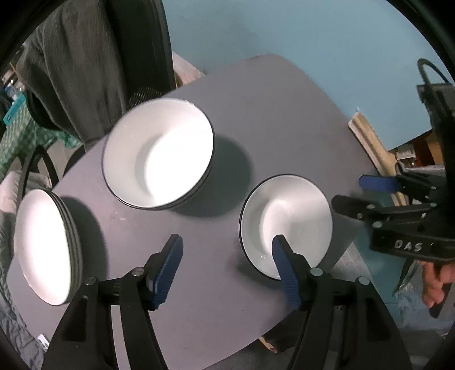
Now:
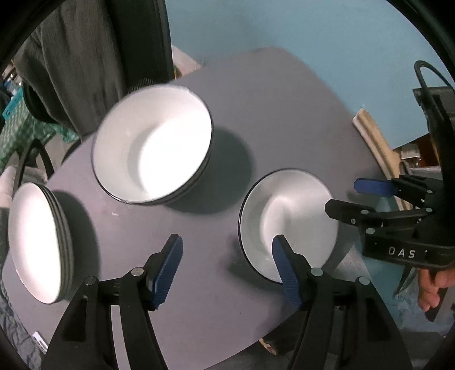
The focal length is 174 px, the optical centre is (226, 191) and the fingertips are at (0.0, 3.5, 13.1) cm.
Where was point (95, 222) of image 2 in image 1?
[103, 227]
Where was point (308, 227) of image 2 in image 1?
[306, 228]
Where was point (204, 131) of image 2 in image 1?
[205, 141]
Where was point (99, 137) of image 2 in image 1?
[108, 147]
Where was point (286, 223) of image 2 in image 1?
[284, 225]
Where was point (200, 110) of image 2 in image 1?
[202, 121]
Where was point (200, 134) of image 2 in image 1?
[202, 143]
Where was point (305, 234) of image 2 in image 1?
[303, 234]
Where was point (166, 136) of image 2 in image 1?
[170, 145]
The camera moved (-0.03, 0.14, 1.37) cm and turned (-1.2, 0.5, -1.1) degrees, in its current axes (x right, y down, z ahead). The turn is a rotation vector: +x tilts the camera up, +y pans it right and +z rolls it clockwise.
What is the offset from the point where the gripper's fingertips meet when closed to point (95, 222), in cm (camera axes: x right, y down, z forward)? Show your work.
Same point in image 1: (103, 227)
Lens distortion: too large to triangulate
Depth ≈ 17.0 cm
Right of the camera ≈ -16.3 cm
Down from the camera ≈ 3.9 cm
Offset = (right, down, depth) - fingertips = (-16.3, 3.9, 17.0) - (0.0, 3.5, 13.1) = (-16.3, 0.4, 3.9) cm
Between the fingers? no
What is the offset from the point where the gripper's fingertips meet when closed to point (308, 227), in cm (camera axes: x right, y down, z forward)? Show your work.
Same point in image 1: (306, 228)
Lens distortion: small
With the camera's turn undone = (306, 228) rotated by (1.2, -0.5, 1.1) degrees = (303, 226)
Parallax in x = 303 - 308 = -5 px, too small to triangulate
Depth ≈ 17.1 cm
Right of the camera ≈ 8.9 cm
Down from the camera ≈ 3.9 cm
Offset = (right, down, depth) - fingertips = (8.9, 3.9, 17.1) - (0.0, 3.5, 13.1) = (8.9, 0.4, 4.0) cm
Between the fingers? no
